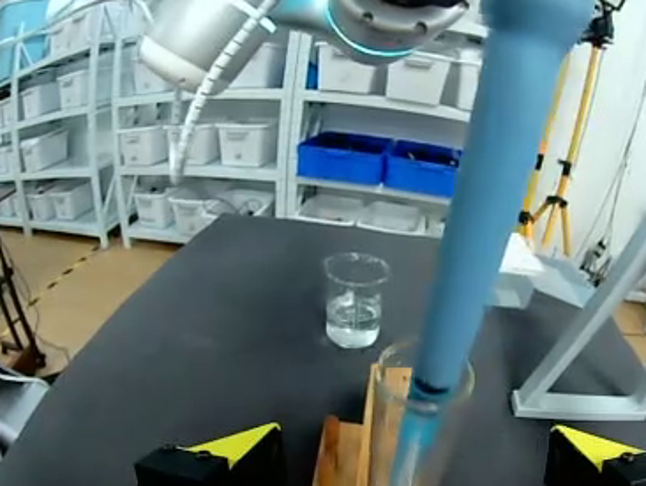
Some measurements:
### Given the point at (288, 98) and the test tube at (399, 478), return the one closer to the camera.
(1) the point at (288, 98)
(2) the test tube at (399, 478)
(2)

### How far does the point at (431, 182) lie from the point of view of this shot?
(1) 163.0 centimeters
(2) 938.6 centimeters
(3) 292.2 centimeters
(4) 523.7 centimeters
(1)

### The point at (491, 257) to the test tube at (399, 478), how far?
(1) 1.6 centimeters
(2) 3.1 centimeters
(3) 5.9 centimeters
(3)

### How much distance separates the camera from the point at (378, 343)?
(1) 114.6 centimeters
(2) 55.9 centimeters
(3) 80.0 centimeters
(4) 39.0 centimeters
(4)

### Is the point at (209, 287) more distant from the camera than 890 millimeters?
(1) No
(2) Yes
(1)

